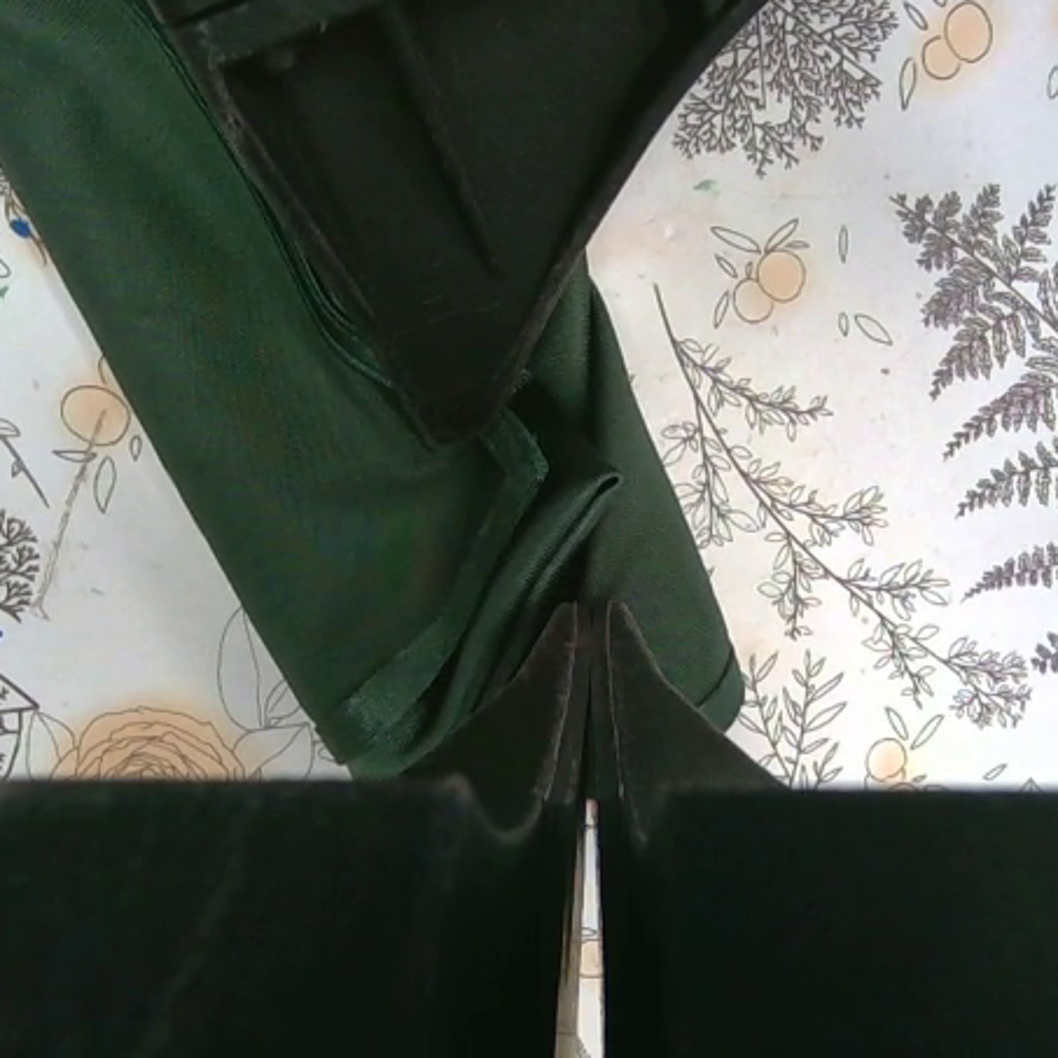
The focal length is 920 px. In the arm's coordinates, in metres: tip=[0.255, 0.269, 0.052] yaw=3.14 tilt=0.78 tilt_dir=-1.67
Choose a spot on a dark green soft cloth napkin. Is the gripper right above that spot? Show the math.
Dark green soft cloth napkin: pixel (400, 568)
Spot straight below the gripper: (580, 593)
Offset right in the picture ≈ -0.035 m
Offset up in the picture ≈ 0.004 m
Picture right, in the arm's axes = (cos(yaw), sin(yaw)) = (cos(3.14), sin(3.14)) = (-1.000, 0.002)
Picture up, in the arm's axes = (-sin(yaw), cos(yaw)) = (-0.002, -1.000)
Move = offset right * picture right + offset up * picture up = -0.035 * (-1.000, 0.002) + 0.004 * (-0.002, -1.000) = (0.035, -0.004) m
Goal = tip + move = (0.255, 0.269) + (0.035, -0.004) = (0.290, 0.265) m
Length of the move = sqrt(0.035^2 + (-0.004)^2) = 0.035 m
Lined up (within 0.02 m)? 0.035 >= 0.02, so no
